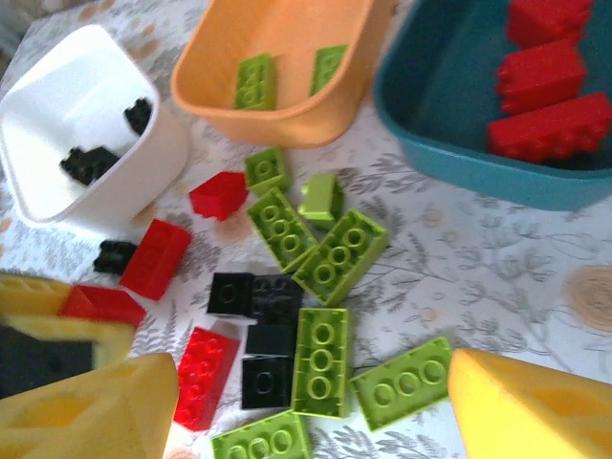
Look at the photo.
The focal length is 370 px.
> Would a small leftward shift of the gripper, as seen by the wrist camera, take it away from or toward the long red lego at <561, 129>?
away from
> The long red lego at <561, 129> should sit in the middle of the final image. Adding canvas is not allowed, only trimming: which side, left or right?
left
